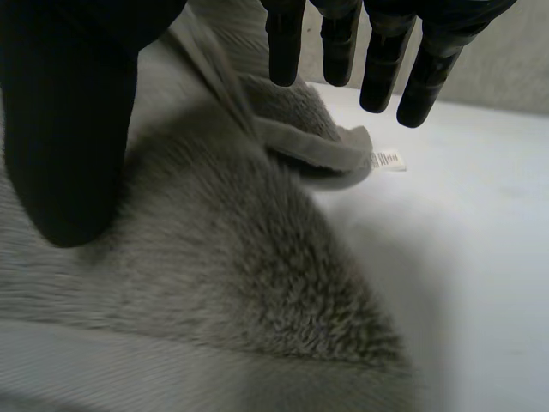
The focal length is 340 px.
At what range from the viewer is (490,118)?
50.8 cm

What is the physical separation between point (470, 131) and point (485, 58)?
0.151m

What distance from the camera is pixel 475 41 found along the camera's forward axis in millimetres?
527

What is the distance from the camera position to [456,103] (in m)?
0.570

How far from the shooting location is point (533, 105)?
514 millimetres

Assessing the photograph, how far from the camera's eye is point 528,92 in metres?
0.512

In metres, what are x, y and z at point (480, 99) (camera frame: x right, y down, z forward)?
(0.345, -0.170, 0.552)

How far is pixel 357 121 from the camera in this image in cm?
52.8

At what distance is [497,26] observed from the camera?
504 mm

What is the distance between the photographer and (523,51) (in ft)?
1.635

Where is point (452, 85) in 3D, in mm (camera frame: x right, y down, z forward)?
(307, -200, 569)

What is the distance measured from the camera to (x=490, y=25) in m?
0.509

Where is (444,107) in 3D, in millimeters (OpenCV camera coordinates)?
(285, -157, 552)
